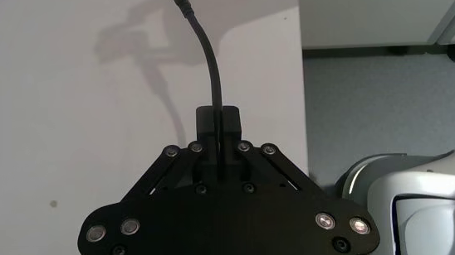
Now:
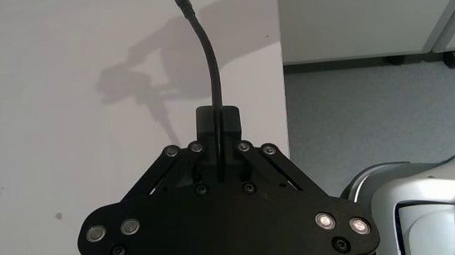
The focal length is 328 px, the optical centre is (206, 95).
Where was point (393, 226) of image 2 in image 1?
[389, 218]
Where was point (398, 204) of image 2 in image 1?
[396, 197]
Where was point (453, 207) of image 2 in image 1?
[452, 202]
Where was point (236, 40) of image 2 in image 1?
[246, 14]
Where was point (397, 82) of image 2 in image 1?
[399, 73]
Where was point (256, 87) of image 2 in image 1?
[268, 66]
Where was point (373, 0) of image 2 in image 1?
out of view
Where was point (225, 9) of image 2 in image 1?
out of view
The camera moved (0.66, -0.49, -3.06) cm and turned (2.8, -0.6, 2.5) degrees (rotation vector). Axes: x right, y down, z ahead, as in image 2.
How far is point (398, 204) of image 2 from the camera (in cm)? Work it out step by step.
Same point in image 1: (396, 197)
Lens distortion: small
With the camera's turn undone = (396, 197) rotated by (-2.8, 0.6, -2.5) degrees = (408, 207)
Parallax in x = 408 - 398 = 10 px
Pixels from centre = 408 - 206 = 202 px
Depth = (focal length * move right - pixels from centre * move ahead) / parallax = (328 * 0.66 - 202 * (-3.06)) / 10 = (216.48 - (-618.12)) / 10 = 834.6 / 10 = 83.5 cm
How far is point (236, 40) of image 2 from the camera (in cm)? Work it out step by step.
Same point in image 1: (246, 14)
Lens distortion: small
With the camera's turn undone = (246, 14) rotated by (-2.8, 0.6, -2.5) degrees = (246, 29)
Parallax in y = 29 - 40 = -11 px
Pixels from centre = 29 - 95 = -66 px
Depth = (focal length * move down - pixels from centre * move ahead) / parallax = (328 * (-0.49) - (-66) * (-3.06)) / (-11) = (-160.72 - 201.96) / (-11) = -362.68 / (-11) = 33.0 cm
